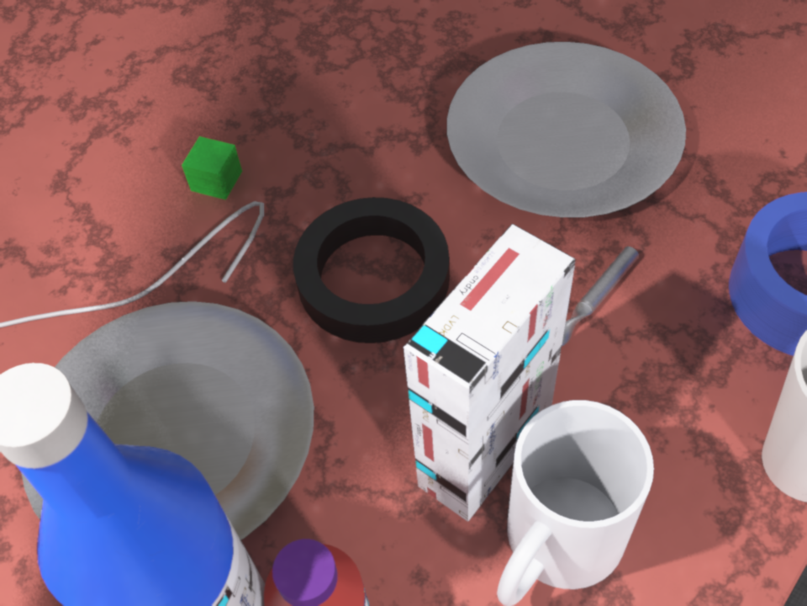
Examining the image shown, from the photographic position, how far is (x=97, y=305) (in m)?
0.698

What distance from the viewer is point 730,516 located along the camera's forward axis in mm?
593

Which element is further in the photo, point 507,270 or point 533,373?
point 533,373

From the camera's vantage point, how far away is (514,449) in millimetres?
601

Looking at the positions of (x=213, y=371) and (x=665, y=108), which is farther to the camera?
(x=665, y=108)

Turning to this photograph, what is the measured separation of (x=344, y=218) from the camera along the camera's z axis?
0.703 m

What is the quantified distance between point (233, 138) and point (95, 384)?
0.237 m

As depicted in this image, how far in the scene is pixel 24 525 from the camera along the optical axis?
61.3 centimetres

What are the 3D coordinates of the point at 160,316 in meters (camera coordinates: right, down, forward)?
(-0.167, 0.010, 0.674)

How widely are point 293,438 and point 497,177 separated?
0.254 metres

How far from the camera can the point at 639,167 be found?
28.84 inches

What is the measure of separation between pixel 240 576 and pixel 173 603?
0.198 ft

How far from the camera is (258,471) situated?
24.18 inches

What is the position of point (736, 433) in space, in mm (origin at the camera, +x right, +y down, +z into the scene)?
(212, 83, 622)

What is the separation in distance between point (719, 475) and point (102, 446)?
1.326 feet

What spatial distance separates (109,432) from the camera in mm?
641

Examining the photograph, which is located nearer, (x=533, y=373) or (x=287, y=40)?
(x=533, y=373)
